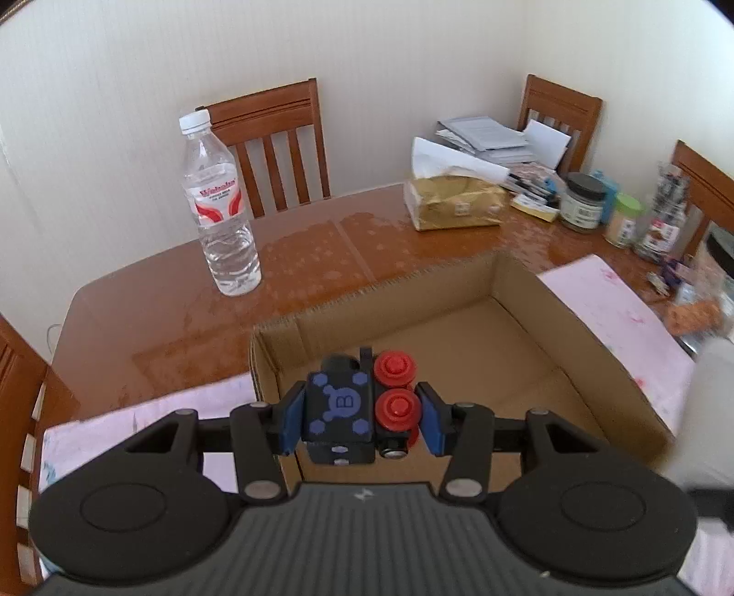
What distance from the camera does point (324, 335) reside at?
0.300 m

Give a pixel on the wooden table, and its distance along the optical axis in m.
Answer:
(152,317), 0.388 m

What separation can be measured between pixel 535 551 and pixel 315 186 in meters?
1.207

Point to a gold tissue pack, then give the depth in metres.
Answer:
[455,201], 0.439 metres

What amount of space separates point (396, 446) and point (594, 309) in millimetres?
346

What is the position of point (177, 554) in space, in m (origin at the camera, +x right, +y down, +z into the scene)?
(-0.029, 0.039, 0.038)

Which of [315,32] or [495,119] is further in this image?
[495,119]

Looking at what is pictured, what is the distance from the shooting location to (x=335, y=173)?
1197 millimetres

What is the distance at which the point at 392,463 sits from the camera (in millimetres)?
238

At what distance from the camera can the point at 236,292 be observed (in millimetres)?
399

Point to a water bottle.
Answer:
(219, 201)

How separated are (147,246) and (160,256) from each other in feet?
2.488

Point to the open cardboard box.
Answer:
(519, 279)

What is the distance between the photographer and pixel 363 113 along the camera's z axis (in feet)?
3.516

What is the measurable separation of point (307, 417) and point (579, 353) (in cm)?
23.6

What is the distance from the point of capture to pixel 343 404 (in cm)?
13.2

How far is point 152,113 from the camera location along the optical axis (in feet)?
2.582

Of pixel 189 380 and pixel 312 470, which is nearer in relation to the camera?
pixel 312 470

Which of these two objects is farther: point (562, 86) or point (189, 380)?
point (562, 86)

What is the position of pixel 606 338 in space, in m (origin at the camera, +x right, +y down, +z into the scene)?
(0.274, 0.034, 0.314)

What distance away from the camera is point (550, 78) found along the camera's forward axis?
100.2 centimetres
